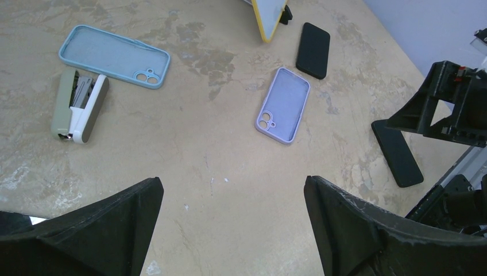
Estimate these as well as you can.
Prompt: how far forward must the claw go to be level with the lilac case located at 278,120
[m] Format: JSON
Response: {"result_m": 0.249}

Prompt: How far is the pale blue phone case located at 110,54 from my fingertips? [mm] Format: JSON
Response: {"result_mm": 361}

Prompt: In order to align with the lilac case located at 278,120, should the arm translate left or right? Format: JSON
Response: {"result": "right"}

